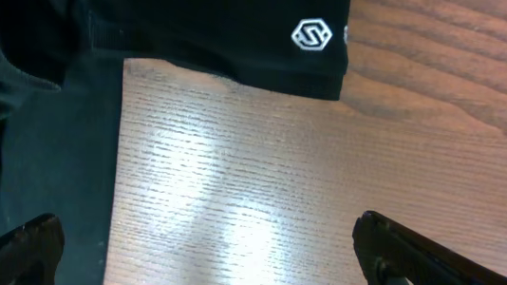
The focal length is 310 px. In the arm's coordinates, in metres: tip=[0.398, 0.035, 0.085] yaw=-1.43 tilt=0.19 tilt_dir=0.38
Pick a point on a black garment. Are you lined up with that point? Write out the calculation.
Black garment: pixel (28, 19)
Where the gripper would land: (215, 133)
Offset right in the picture ≈ -0.077 m
Offset up in the picture ≈ 0.063 m
Picture right, in the arm's axes = (cos(yaw), sin(yaw)) = (cos(-1.43), sin(-1.43)) = (0.140, -0.990)
Picture up, in the arm's axes = (-sin(yaw), cos(yaw)) = (0.990, 0.140)
Move = offset right * picture right + offset up * picture up = -0.077 * (0.140, -0.990) + 0.063 * (0.990, 0.140) = (0.052, 0.085) m
Goal = tip + move = (0.398, 0.035) + (0.052, 0.085) = (0.450, 0.120) m
Distance to move = sqrt(0.052^2 + 0.085^2) = 0.100 m
Lined up (within 0.02 m)? 0.100 >= 0.02, so no
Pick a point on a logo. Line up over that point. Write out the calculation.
Logo: pixel (311, 35)
Where the gripper would land: (215, 133)
Offset right in the picture ≈ 0.049 m
Offset up in the picture ≈ 0.059 m
Picture right, in the arm's axes = (cos(yaw), sin(yaw)) = (cos(-1.43), sin(-1.43)) = (0.140, -0.990)
Picture up, in the arm's axes = (-sin(yaw), cos(yaw)) = (0.990, 0.140)
Move = offset right * picture right + offset up * picture up = 0.049 * (0.140, -0.990) + 0.059 * (0.990, 0.140) = (0.065, -0.040) m
Goal = tip + move = (0.398, 0.035) + (0.065, -0.040) = (0.463, -0.005) m
Distance to move = sqrt(0.065^2 + (-0.040)^2) = 0.076 m
Lined up before moving (within 0.02 m)? 0.076 >= 0.02, so no
